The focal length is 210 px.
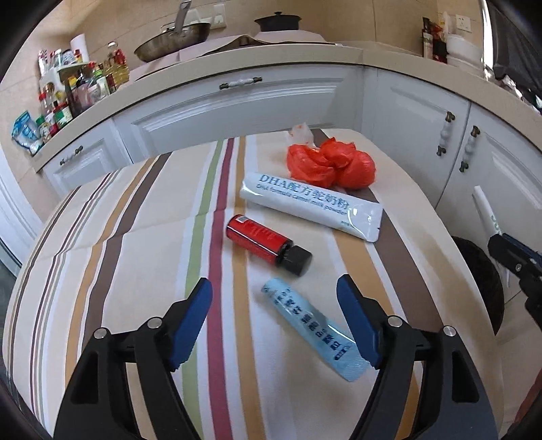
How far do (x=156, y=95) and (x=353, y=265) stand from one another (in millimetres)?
607

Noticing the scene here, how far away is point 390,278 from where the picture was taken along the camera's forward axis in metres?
0.139

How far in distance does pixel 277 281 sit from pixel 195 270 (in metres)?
0.073

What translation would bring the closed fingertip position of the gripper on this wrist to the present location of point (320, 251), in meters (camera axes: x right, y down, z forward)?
(0.038, -0.015, 0.033)

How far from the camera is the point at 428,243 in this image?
154 mm

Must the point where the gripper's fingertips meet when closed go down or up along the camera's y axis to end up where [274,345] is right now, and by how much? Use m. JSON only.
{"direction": "down", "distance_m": 0.040}

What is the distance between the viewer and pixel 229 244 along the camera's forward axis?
17.9 centimetres

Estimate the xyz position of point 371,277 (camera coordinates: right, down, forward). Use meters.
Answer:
(0.074, 0.038, 0.142)

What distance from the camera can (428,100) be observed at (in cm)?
33.4

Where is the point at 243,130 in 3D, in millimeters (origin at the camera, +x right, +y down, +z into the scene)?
(-93, -294, 576)

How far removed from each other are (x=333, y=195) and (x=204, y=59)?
502mm

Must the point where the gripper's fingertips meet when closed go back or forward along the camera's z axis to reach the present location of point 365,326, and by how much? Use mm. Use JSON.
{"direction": "back", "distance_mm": 56}

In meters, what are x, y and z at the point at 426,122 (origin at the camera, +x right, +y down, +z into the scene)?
(0.393, -0.272, 0.376)

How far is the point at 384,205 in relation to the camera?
0.193 meters

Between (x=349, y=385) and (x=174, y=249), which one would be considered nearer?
(x=349, y=385)

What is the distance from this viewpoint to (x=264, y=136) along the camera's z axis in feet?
1.111

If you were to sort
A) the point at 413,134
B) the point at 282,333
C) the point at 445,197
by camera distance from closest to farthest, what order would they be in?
the point at 282,333
the point at 445,197
the point at 413,134

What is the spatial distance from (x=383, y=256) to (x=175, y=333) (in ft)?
0.510

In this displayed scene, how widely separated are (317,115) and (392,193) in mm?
514

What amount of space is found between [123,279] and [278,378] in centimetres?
16.8

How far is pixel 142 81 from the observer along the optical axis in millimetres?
360

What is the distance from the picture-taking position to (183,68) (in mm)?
378

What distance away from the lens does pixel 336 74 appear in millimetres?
501

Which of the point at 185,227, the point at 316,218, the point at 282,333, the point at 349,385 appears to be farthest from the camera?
the point at 185,227

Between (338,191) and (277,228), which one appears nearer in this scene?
(277,228)

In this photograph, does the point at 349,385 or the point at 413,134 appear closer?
the point at 349,385

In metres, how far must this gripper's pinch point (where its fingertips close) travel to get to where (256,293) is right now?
0.023
